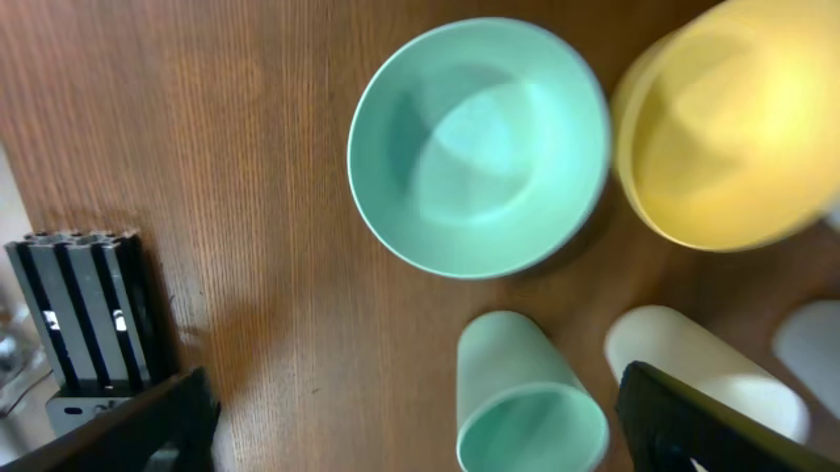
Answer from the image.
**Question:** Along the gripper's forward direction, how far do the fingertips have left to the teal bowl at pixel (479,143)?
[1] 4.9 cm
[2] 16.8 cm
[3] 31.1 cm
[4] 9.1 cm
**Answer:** 2

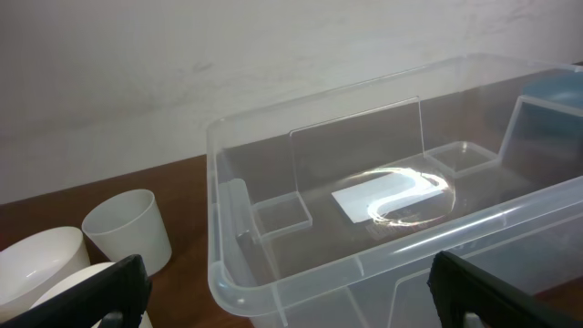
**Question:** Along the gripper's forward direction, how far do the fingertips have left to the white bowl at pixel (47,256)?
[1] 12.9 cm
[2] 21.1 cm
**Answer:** 2

